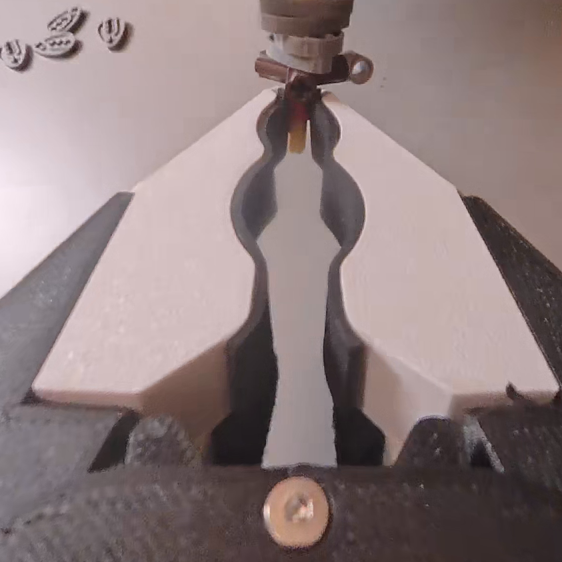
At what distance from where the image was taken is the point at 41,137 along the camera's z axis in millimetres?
246

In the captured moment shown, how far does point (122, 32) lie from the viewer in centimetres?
25.9

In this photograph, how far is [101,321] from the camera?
7.7 cm

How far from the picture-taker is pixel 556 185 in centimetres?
18.9

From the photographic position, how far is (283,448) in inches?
7.04

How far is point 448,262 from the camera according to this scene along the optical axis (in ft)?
0.273

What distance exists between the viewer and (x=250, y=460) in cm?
17.9

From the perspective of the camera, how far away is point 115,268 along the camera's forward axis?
3.31 inches
